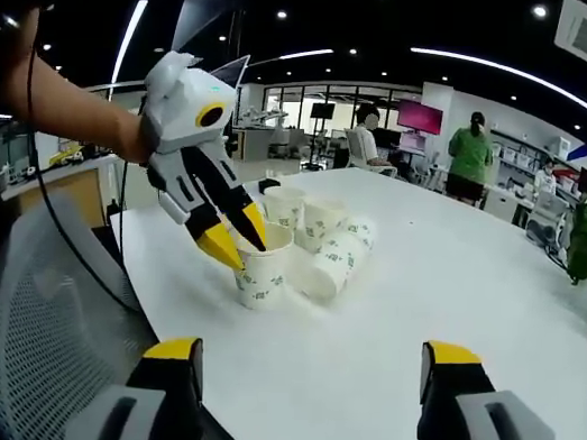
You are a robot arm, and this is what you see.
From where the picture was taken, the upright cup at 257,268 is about 239 millimetres away.
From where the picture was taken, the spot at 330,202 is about 414 millimetres away.
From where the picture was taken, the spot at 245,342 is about 221 millimetres away.
